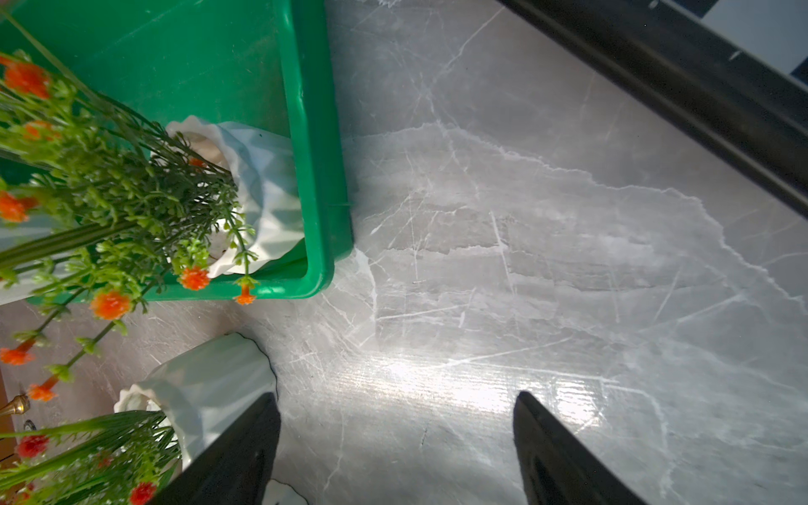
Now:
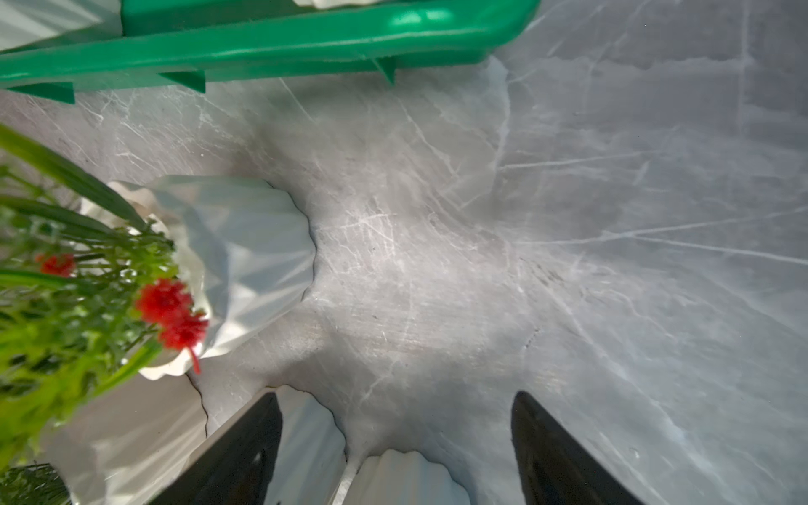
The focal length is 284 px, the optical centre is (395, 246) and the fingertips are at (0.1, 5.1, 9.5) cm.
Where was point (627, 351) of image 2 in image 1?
[487, 445]
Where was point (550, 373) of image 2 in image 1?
[442, 464]
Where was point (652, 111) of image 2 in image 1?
[457, 279]
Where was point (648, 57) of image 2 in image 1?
[446, 246]
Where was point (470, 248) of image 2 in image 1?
[371, 374]
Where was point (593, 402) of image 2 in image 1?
[475, 485]
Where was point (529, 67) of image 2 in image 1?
[380, 255]
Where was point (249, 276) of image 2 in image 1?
[218, 425]
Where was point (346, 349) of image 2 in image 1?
[307, 450]
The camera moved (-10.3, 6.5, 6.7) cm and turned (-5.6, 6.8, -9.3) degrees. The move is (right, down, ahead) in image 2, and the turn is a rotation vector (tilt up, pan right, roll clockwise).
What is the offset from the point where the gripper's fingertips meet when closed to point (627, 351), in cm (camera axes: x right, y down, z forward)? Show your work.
In image 1: (487, 445)
Lens distortion: small
With the camera's turn undone = (487, 445) rotated by (5.6, -6.8, 9.3) degrees = (419, 411)
Shift in x = 419 - 627 = -208 px
Pixels from centre = 419 - 395 = 24 px
Depth = (focal length · move right - pixels from centre · move ahead) / shift = (284 · (-10.3) - 24 · 6.7) / (-208) = (-2925.2 - 160.8) / (-208) = -3086 / (-208) = 14.8 cm
Right of the camera ≈ 12.2 cm
Down from the camera ≈ 5.2 cm
Offset = (right, down, depth) - fingertips = (12.2, 5.2, 14.8) - (0.1, 5.1, 9.5) = (12.1, 0.1, 5.3) cm
Between the fingers? no
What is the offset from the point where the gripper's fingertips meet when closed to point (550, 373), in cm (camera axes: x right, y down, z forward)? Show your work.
In image 1: (442, 464)
Lens distortion: small
With the camera's turn undone = (442, 464) rotated by (5.6, -6.8, 9.3) degrees = (375, 424)
Shift in x = 375 - 550 = -175 px
Pixels from centre = 375 - 395 = -20 px
Depth = (focal length · move right - pixels from centre · move ahead) / shift = (284 · (-10.3) - (-20) · 6.7) / (-175) = (-2925.2 - (-134)) / (-175) = -2791.2 / (-175) = 15.9 cm
Right of the camera ≈ 8.7 cm
Down from the camera ≈ 6.7 cm
Offset = (right, down, depth) - fingertips = (8.7, 6.7, 15.9) - (0.1, 5.1, 9.5) = (8.6, 1.6, 6.4) cm
Between the fingers? no
